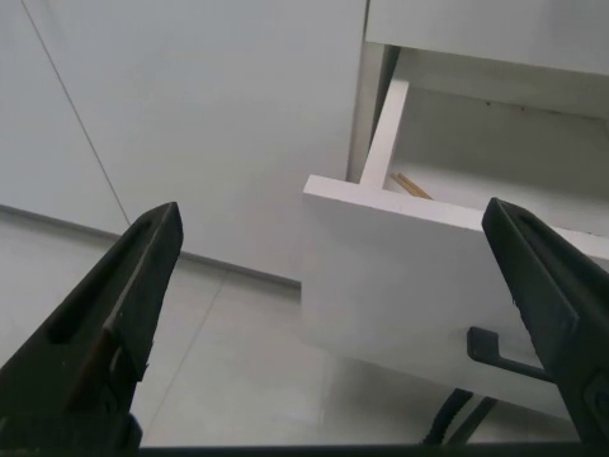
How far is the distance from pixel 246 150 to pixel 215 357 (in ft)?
1.373

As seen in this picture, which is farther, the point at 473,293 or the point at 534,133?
the point at 534,133

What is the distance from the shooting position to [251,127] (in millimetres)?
494

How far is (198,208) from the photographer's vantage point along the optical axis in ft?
2.109

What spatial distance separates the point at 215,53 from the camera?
1.413 ft

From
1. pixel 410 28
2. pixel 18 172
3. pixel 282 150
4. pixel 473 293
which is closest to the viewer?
pixel 473 293

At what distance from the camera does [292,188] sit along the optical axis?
21.83 inches

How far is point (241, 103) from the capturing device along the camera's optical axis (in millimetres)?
470

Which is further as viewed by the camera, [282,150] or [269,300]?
[269,300]

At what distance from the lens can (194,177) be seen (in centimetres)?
58.8

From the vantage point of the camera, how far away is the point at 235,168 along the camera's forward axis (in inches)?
21.76

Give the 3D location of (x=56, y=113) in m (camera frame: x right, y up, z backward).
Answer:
(-0.342, 0.158, -0.562)

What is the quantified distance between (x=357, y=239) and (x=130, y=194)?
0.520 m

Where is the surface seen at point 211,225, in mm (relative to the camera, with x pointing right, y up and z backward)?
(-151, 5, -666)

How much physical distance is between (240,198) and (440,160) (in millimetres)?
283

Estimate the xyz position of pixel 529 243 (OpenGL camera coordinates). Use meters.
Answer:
(0.060, -0.004, -0.109)

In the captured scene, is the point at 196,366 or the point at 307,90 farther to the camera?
the point at 196,366

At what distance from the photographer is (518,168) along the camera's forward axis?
0.543 meters

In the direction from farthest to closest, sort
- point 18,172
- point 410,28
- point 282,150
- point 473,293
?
point 18,172 > point 282,150 > point 410,28 > point 473,293

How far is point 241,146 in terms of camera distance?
521 millimetres

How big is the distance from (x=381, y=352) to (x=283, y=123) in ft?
0.891

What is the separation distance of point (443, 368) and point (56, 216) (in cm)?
74.9

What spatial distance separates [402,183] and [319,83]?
161 mm
